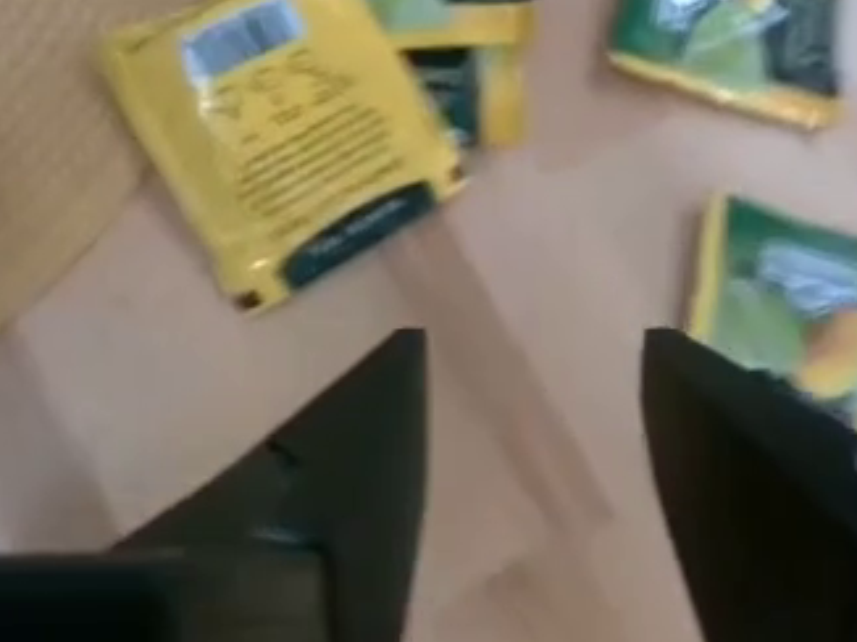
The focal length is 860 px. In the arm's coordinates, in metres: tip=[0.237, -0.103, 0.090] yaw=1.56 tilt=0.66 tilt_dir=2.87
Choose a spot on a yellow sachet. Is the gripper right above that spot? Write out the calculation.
Yellow sachet: pixel (287, 106)
Spot straight below the gripper: (433, 424)
Error right in the image ≈ -0.040 m
Error up in the image ≈ 0.075 m
Image right, in the arm's axes = (cos(yaw), sin(yaw)) = (cos(1.56), sin(1.56)) = (0.011, 1.000)
Image up, in the arm's axes = (-sin(yaw), cos(yaw)) = (-1.000, 0.011)
Move = error right · image right + error up · image up = -0.040 · (0.011, 1.000) + 0.075 · (-1.000, 0.011) = (-0.075, -0.039) m
New position = tip + move = (0.237, -0.103) + (-0.075, -0.039) = (0.162, -0.142) m
Length of the move = √((-0.075)² + (-0.039)²) = 0.085 m
Lined up (within 0.02 m)? 0.085 ≥ 0.02, so no
